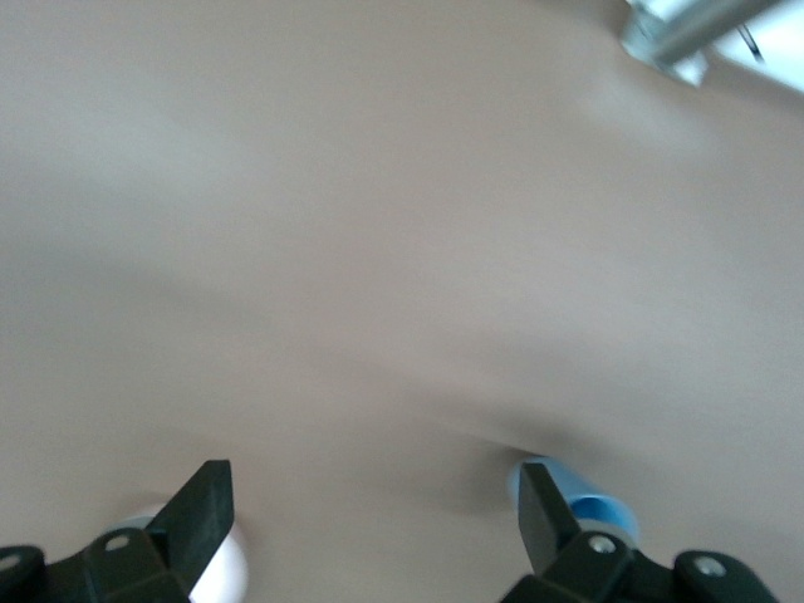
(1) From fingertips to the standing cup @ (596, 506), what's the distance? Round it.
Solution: Around 12 inches, I'd say.
